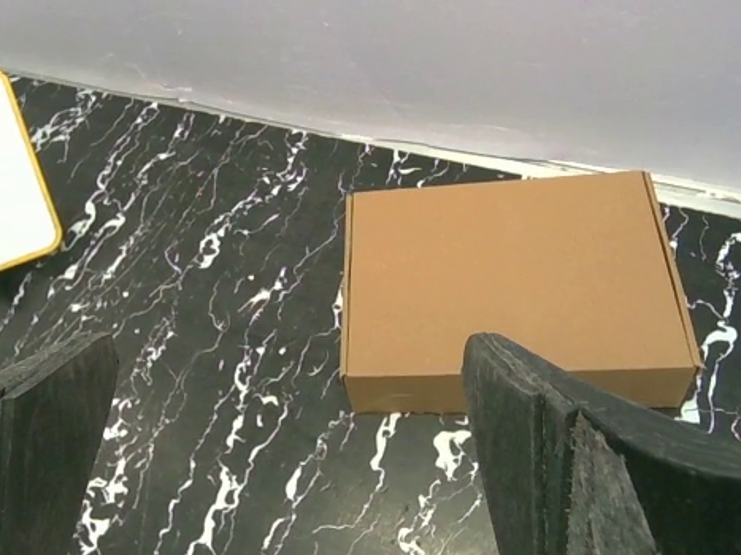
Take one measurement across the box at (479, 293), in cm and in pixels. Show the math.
Physical size ~ 26.2 cm
Endpoints: (342, 298), (682, 288)
Apparent size = sqrt((682 - 342)**2 + (298 - 288)**2) = 340 px
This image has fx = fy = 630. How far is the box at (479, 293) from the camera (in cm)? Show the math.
Distance = focal length * physical size / apparent size = 630 * 26.2 / 340 = 48.5 cm
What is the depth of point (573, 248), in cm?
50.6
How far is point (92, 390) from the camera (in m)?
0.14
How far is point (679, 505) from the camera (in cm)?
6.8
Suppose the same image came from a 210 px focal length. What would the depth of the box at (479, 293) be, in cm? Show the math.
Distance = focal length * physical size / apparent size = 210 * 26.2 / 340 = 16.2 cm
